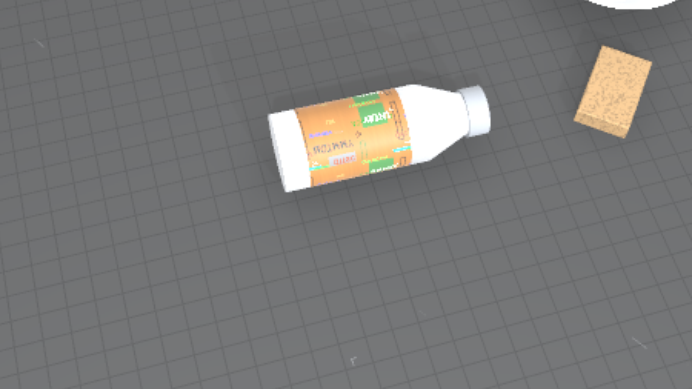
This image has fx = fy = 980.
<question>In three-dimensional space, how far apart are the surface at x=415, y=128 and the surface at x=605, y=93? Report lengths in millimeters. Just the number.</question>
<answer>137</answer>
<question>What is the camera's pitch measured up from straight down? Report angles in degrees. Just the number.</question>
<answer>28</answer>
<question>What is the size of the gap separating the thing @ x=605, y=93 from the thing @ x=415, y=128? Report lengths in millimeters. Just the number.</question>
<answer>62</answer>
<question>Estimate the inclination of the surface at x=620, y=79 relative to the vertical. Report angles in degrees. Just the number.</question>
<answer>90</answer>
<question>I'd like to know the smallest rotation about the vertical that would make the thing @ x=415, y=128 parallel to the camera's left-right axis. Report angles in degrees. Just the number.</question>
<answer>14</answer>
